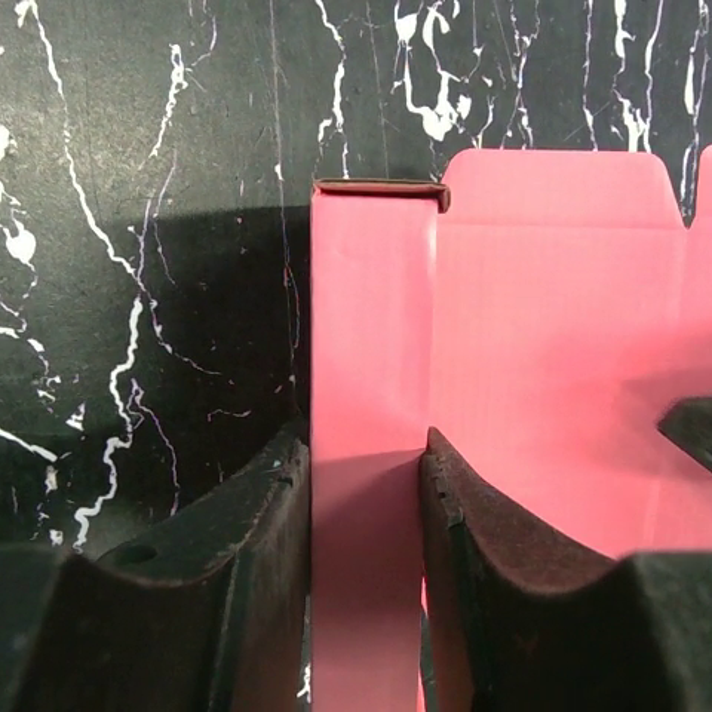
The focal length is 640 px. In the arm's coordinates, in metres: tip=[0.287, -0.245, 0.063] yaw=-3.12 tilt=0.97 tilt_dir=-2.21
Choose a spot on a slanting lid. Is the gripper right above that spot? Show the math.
Slanting lid: pixel (401, 192)
Where the gripper would land: (257, 403)
Error right in the image ≈ -0.002 m
Error up in the image ≈ 0.055 m
Image right, in the arm's axes = (cos(yaw), sin(yaw)) = (cos(-3.12), sin(-3.12)) = (-1.000, -0.022)
Image up, in the arm's axes = (-sin(yaw), cos(yaw)) = (0.022, -1.000)
Move = error right · image right + error up · image up = -0.002 · (-1.000, -0.022) + 0.055 · (0.022, -1.000) = (0.003, -0.055) m
Target = tip + move = (0.287, -0.245) + (0.003, -0.055) = (0.290, -0.300) m
Length of the move = √(0.003² + (-0.055)²) = 0.055 m
Lined up (within 0.02 m)? 0.055 ≥ 0.02, so no
